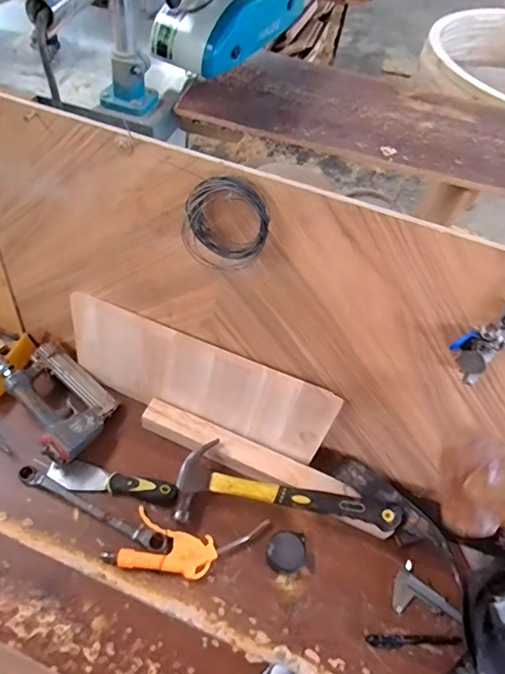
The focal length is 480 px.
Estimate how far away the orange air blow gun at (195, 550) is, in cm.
71.5
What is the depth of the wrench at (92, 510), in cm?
72.8
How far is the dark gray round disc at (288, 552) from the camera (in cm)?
71.6
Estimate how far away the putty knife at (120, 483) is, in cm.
74.0
